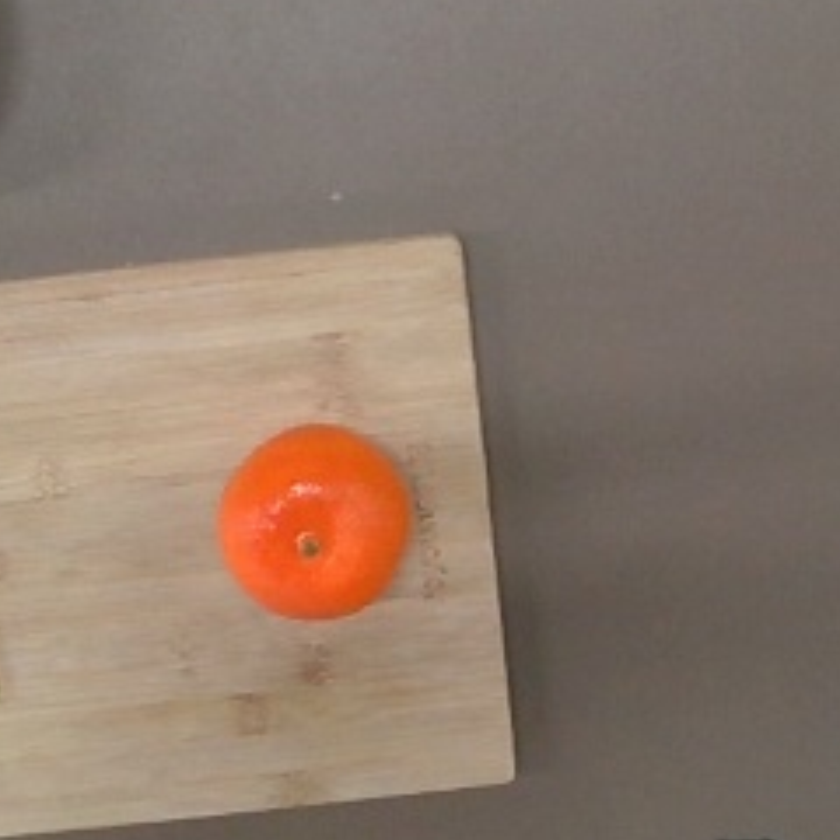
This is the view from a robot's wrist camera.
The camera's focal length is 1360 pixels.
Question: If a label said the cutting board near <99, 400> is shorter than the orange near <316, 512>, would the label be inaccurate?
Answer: yes

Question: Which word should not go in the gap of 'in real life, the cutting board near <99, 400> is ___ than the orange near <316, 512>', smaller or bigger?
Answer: smaller

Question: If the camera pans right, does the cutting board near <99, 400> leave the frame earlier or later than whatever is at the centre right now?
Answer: earlier

